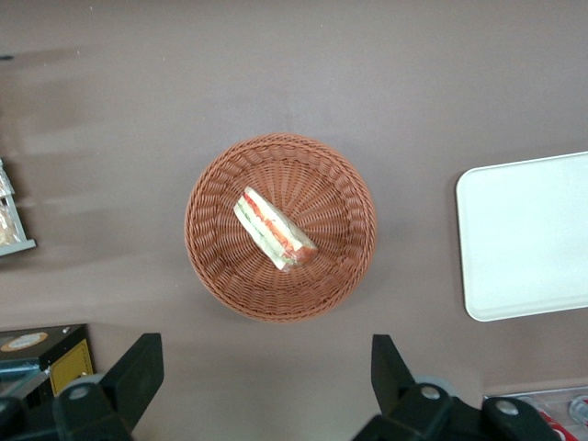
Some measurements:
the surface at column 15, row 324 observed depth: 623 mm
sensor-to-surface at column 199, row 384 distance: 641 mm
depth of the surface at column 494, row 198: 588 mm
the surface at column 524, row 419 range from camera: 91 mm
